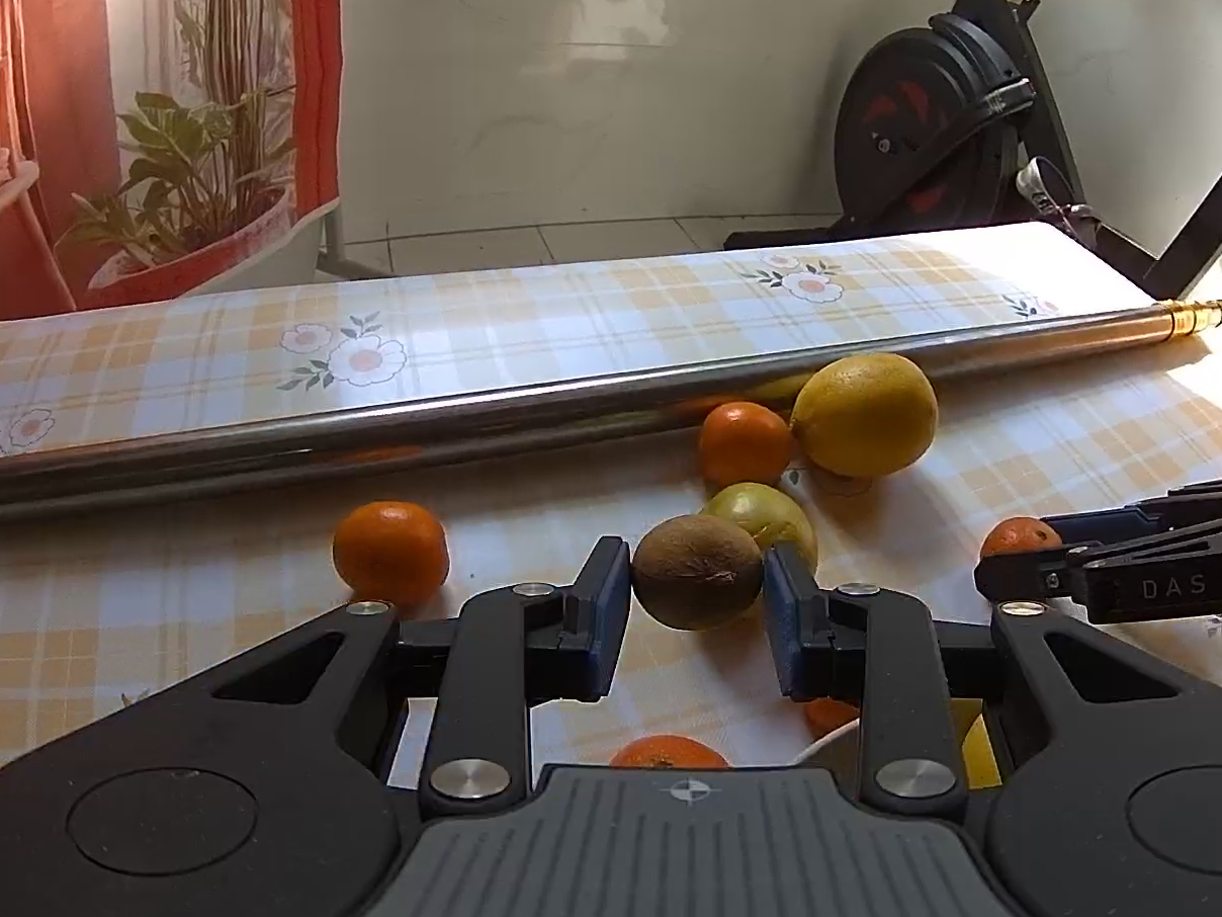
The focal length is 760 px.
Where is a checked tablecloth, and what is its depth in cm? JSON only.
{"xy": [150, 603], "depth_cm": 21.2}
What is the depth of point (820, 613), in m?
0.109
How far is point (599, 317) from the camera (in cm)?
40.5
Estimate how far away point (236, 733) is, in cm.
6.0
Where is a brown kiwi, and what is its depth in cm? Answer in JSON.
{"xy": [697, 571], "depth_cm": 14.0}
